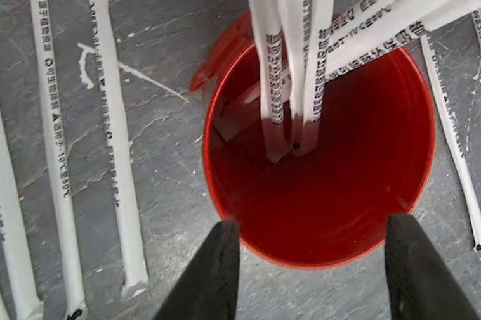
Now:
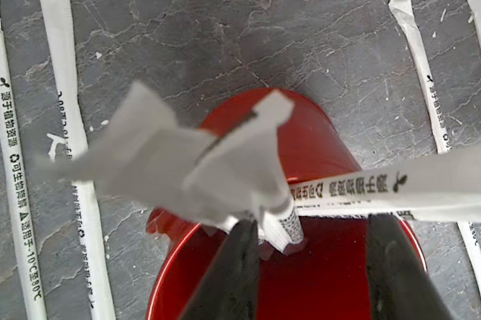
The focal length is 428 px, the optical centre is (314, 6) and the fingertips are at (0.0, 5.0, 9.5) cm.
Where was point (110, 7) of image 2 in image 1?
out of view
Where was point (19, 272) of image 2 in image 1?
[49, 172]
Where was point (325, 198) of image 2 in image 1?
[357, 19]
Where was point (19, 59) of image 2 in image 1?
out of view
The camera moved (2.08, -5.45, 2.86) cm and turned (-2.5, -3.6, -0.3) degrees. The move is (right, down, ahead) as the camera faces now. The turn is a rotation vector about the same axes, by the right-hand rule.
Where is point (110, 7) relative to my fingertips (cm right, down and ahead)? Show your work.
Match in image 1: out of view, so can't triangulate
Estimated depth ≈ 22.8 cm
Right of the camera = (x − centre x) × depth / focal length = (110 − 314) × 22.8 / 428 = -10.9 cm
Down from the camera = (y − centre y) × depth / focal length = (7 − 6) × 22.8 / 428 = 0.1 cm
Offset = (right, down, depth) − fingertips = (-10.9, 0.1, 22.8) − (0.0, 5.0, 9.5) = (-10.9, -4.9, 13.3) cm
Between the fingers? no
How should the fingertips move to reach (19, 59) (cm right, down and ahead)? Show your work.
Match in image 1: out of view, so can't triangulate
Estimated depth ≈ 22.0 cm
Right of the camera = (x − centre x) × depth / focal length = (19 − 314) × 22.0 / 428 = -15.2 cm
Down from the camera = (y − centre y) × depth / focal length = (59 − 6) × 22.0 / 428 = 2.7 cm
Offset = (right, down, depth) − fingertips = (-15.2, 2.7, 22.0) − (0.0, 5.0, 9.5) = (-15.2, -2.3, 12.5) cm
Between the fingers? no
